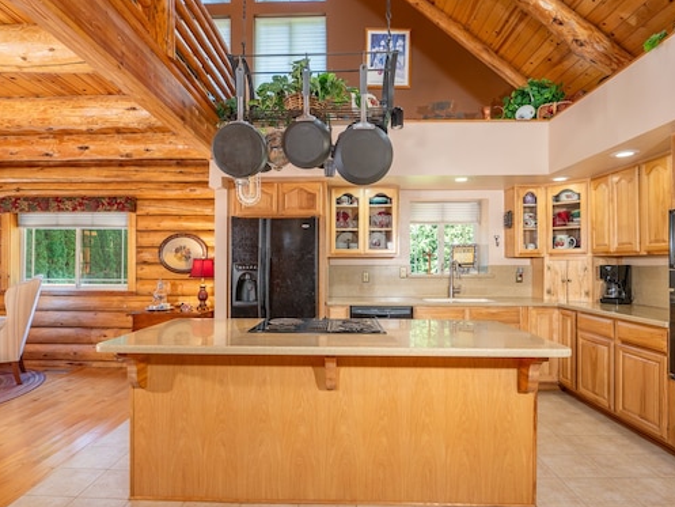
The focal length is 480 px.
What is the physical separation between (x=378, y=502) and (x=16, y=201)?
17.6ft

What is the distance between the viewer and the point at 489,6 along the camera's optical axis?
509cm

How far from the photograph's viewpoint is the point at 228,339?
2311 mm

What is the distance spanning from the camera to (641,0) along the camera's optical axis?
12.7 ft

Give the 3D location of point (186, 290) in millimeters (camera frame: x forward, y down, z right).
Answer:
(5617, 435, -1791)

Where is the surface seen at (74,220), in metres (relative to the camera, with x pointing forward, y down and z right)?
(5.77, -0.40, -3.26)

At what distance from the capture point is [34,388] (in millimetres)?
4668

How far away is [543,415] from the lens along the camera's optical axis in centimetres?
399

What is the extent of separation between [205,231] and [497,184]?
10.9 feet

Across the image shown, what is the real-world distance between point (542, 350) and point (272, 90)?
1.91m

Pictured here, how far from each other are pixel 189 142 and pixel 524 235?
3387 millimetres

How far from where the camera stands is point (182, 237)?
5607 millimetres

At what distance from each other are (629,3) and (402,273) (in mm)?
3048

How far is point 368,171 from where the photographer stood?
2.37 meters

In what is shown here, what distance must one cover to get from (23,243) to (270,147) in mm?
4828

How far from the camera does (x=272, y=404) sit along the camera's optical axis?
2.48m

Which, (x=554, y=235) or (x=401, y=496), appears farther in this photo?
(x=554, y=235)

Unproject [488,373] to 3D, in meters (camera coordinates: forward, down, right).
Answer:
(2.46, 0.60, 0.75)

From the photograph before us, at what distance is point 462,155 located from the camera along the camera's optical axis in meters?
4.54

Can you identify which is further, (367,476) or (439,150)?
(439,150)

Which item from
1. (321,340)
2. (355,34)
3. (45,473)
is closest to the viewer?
(321,340)

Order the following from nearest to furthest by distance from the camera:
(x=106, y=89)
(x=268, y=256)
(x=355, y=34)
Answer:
(x=106, y=89), (x=268, y=256), (x=355, y=34)

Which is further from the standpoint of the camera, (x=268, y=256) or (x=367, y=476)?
(x=268, y=256)
